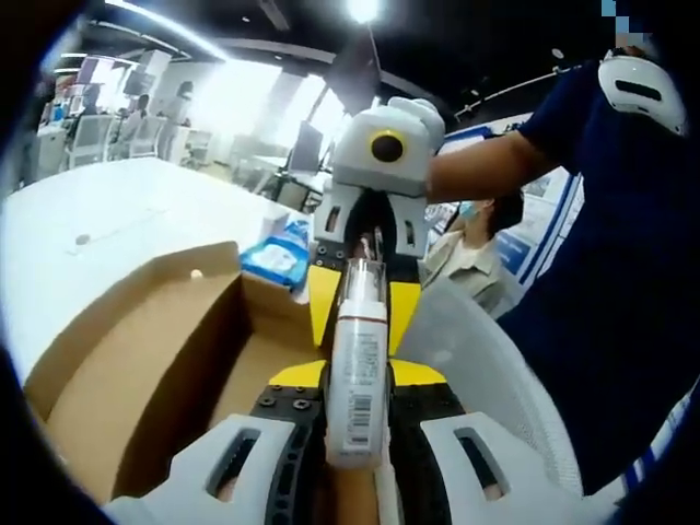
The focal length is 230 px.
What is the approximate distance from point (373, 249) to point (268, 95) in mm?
5397

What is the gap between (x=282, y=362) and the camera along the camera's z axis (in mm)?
260

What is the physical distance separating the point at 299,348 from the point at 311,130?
100.0 cm

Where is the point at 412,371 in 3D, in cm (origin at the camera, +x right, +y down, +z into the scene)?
(2.4, 4.9, 9.2)

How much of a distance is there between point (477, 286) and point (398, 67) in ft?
12.366

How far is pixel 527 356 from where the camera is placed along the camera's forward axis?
217 millimetres

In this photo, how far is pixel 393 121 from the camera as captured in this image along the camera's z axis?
0.450 feet

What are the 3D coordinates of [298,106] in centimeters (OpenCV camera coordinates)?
(-128.4, -326.5, 398.6)

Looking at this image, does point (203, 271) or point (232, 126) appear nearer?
point (203, 271)

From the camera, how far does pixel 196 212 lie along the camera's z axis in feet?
1.607

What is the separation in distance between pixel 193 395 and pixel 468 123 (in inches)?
164.22

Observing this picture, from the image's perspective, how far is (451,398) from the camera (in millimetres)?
70

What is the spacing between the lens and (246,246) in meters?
0.473

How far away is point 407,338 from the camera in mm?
371

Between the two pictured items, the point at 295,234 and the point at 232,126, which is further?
the point at 232,126

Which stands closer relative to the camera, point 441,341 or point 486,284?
point 441,341

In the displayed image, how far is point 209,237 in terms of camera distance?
0.428 metres
